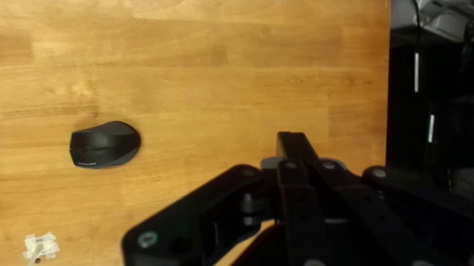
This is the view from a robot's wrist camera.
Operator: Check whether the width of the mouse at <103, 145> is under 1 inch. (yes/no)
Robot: no
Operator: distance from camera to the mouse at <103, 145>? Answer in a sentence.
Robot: The distance between the lens and the mouse at <103, 145> is 17.9 inches.
